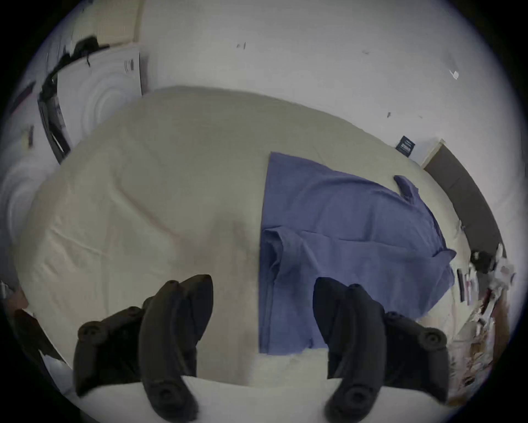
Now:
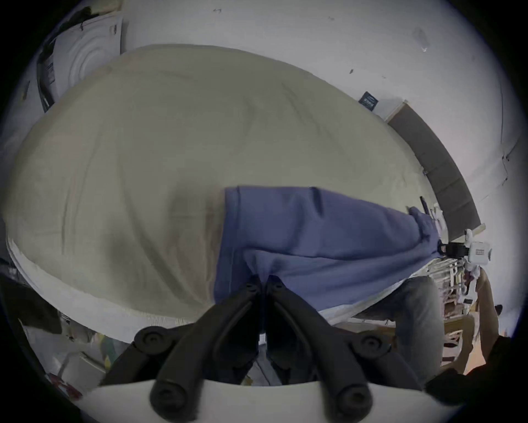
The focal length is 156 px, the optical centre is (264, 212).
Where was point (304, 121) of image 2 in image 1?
[349, 253]
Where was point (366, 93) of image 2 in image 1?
[403, 138]
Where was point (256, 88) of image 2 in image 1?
[292, 197]
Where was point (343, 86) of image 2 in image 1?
[379, 133]
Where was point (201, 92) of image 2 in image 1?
[219, 226]
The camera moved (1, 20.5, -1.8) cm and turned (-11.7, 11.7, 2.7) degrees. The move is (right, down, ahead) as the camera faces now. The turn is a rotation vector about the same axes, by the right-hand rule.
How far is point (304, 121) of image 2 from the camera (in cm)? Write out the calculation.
In image 1: (349, 253)
Lens distortion: too large to triangulate
Depth by eye: about 28.5 cm
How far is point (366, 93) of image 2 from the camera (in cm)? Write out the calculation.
In image 1: (403, 138)
Lens distortion: too large to triangulate
Depth by eye: about 84.6 cm
